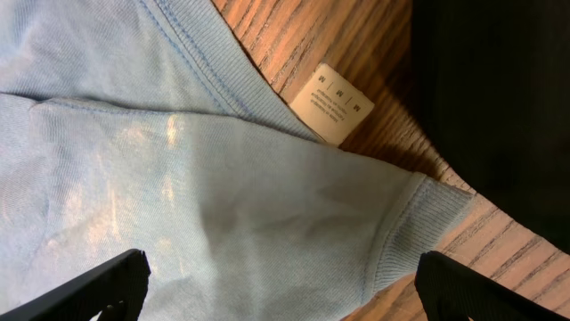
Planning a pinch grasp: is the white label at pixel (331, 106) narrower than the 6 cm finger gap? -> yes
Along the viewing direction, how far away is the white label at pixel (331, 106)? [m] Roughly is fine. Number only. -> 0.11
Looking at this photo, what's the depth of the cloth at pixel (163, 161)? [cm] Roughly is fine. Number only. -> 13
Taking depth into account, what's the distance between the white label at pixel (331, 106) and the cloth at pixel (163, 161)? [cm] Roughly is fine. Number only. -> 8
